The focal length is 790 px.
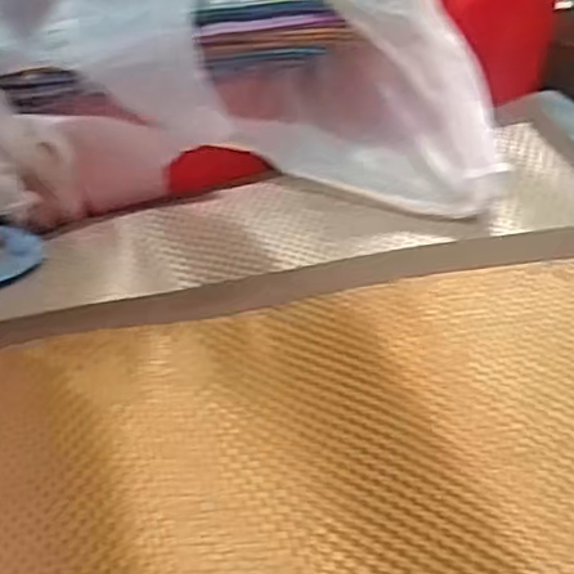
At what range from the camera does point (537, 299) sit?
563 millimetres

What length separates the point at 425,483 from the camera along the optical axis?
0.459 metres

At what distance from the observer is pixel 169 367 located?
0.528 metres

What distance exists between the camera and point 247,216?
0.645m

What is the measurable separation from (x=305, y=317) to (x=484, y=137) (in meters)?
0.199

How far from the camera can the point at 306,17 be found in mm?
576

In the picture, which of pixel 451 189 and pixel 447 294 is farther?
pixel 451 189

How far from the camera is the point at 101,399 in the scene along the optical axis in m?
0.511

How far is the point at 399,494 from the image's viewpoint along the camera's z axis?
458mm

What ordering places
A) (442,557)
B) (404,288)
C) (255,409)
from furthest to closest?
(404,288) > (255,409) > (442,557)

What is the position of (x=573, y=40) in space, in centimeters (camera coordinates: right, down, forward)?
(36.3, -31.6, 103.4)

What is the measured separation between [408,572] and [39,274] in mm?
353

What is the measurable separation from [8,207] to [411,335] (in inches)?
12.73

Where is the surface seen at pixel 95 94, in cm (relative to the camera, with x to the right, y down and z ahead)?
(-13.9, -14.0, 55.6)

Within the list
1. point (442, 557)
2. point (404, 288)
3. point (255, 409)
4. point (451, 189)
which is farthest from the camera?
point (451, 189)

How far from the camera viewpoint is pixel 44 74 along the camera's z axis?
21.13 inches

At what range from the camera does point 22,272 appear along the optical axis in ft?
1.973

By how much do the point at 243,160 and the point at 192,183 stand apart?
1.92 inches

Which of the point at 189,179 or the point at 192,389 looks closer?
the point at 192,389

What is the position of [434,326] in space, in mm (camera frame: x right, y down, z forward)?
(97, 26, 541)

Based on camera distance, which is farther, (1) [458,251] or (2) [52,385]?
(1) [458,251]

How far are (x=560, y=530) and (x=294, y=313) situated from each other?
0.208 metres
